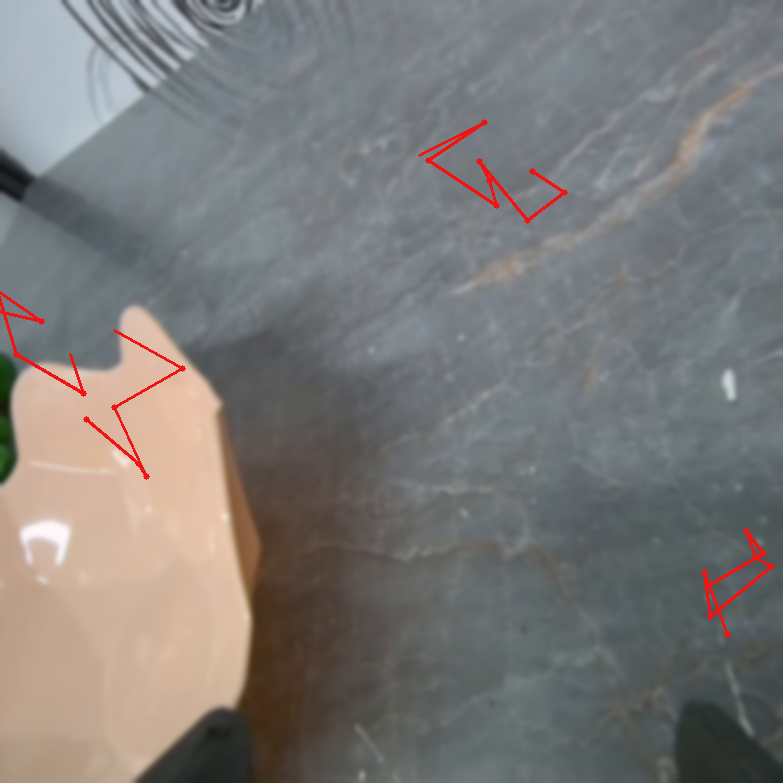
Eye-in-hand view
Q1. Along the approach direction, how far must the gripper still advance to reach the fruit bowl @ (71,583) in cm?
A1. 14.4 centimetres.

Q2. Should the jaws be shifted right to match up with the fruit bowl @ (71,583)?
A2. Nope.

